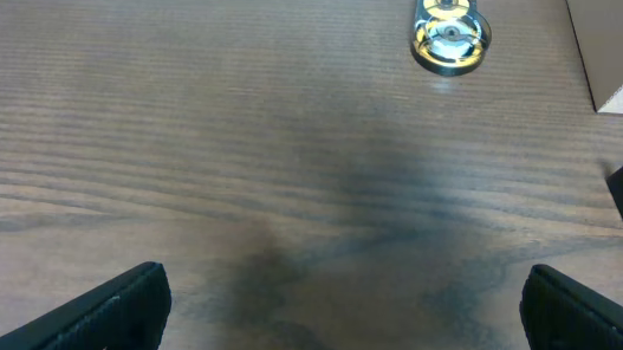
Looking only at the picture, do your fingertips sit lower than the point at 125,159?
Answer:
Yes.
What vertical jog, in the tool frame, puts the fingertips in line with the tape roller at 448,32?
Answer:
1.3 inches up.
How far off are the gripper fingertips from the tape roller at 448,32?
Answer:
7.1 inches.
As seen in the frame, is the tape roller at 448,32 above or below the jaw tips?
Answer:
Above.
